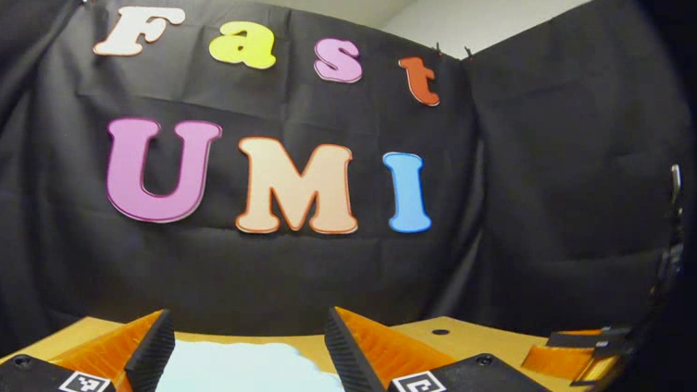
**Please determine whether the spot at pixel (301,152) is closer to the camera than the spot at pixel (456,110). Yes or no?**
Yes.

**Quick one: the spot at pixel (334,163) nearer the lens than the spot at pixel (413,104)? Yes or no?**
Yes.

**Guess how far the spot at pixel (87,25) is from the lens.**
Approximately 51.6 cm.

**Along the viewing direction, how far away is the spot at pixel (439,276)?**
Roughly 90.3 cm.

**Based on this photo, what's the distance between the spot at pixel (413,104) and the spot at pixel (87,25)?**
Close to 114.7 cm.

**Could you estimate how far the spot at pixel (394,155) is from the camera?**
Around 86.6 cm.

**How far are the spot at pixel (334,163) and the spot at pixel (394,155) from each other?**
Close to 19.4 cm.

